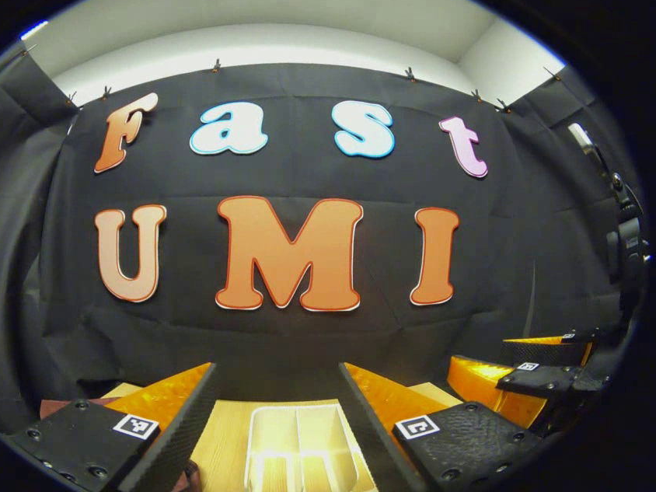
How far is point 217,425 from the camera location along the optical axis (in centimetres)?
46.7

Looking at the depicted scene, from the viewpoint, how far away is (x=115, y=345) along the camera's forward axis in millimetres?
494

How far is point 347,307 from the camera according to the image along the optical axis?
23.46 inches

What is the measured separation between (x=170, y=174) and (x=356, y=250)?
53.8 cm

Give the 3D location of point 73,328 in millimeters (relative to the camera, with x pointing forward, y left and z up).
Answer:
(455, 835, -321)

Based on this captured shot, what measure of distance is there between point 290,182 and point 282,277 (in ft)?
0.857

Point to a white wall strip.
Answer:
(277, 46)

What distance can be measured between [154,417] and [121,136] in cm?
88.5

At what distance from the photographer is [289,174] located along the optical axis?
585mm

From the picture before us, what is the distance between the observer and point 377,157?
61.5 cm

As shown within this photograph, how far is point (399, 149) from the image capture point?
2.055 ft

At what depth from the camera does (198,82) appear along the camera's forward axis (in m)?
0.564

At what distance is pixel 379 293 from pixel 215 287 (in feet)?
1.362

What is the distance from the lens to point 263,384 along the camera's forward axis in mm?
574

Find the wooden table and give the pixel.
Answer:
[227,445]

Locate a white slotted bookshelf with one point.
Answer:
[298,450]

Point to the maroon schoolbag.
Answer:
[57, 405]

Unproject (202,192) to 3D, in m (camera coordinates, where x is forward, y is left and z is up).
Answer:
(0.552, 0.308, 0.157)
